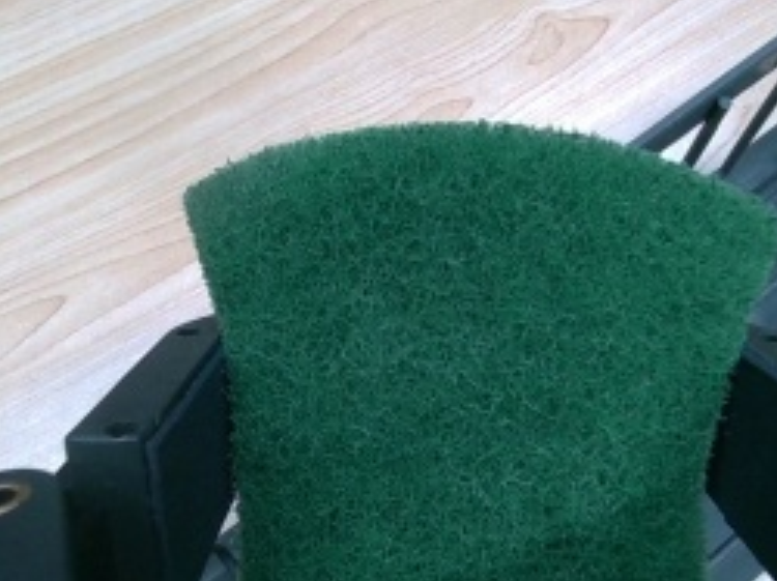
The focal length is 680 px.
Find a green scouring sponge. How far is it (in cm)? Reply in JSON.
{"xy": [483, 281], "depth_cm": 7.5}
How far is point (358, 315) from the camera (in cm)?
7.6
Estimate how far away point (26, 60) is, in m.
0.27
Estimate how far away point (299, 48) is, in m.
0.27
